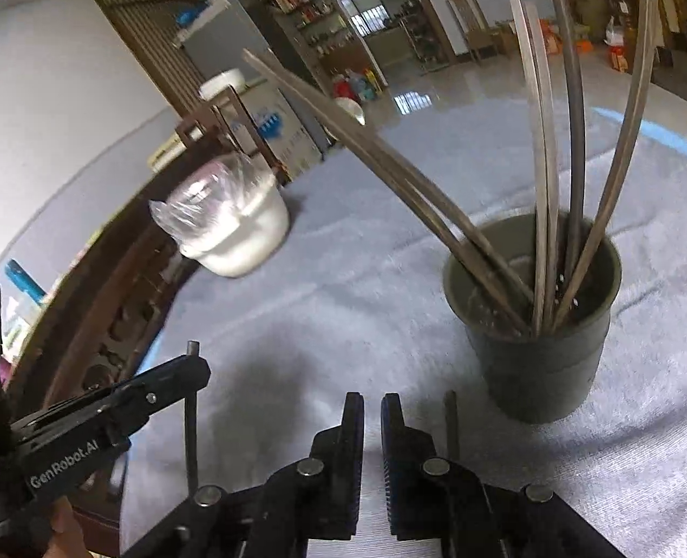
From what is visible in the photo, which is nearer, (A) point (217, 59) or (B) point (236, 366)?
(B) point (236, 366)

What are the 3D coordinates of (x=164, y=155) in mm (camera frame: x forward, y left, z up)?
(1585, 1006, 713)

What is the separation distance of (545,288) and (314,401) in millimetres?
197

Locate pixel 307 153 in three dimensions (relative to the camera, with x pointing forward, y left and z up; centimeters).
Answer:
(242.4, 28.2, 96.0)

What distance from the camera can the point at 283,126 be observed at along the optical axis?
2.17m

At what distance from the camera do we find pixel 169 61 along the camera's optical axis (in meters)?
2.06

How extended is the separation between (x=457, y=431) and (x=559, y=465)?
7.0cm

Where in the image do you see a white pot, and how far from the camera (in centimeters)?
(239, 236), 43.1 centimeters

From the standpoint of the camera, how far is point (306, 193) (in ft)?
1.92

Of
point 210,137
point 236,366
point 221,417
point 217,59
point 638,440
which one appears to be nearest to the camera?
point 638,440

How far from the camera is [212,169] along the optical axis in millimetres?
412

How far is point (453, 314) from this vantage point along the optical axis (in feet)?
0.82

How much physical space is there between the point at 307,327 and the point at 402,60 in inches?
201.54

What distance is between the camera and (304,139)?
2456mm

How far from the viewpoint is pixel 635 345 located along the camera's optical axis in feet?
0.50

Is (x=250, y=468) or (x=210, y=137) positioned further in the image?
(x=210, y=137)

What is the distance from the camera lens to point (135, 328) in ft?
1.69

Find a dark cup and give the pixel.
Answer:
(542, 333)

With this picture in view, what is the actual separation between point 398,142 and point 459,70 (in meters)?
3.78
